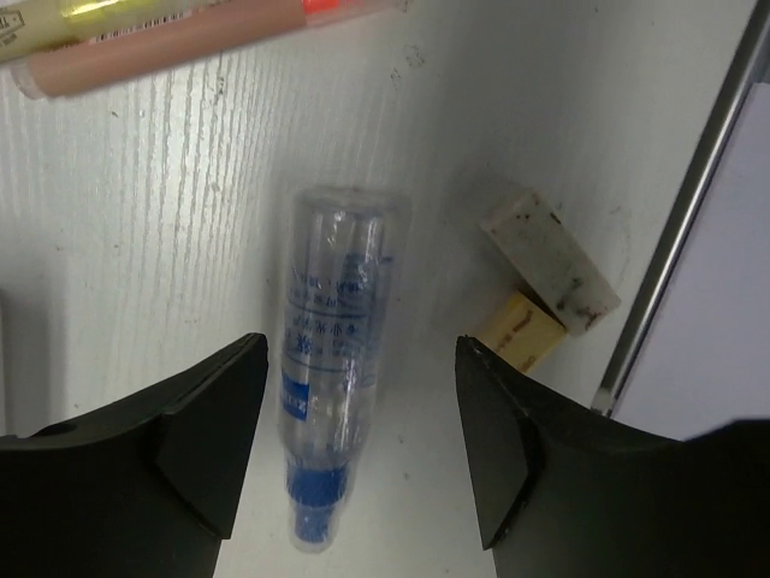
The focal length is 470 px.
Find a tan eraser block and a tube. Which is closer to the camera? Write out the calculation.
Tan eraser block: pixel (522, 334), depth ≈ 16.2 cm
Tube: pixel (177, 39), depth ≈ 12.7 cm
Comparison: 12.7 < 16.2
Closer to the camera: tube
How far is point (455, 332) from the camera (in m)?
0.17
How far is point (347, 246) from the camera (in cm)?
13.3
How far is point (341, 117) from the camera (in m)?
0.14
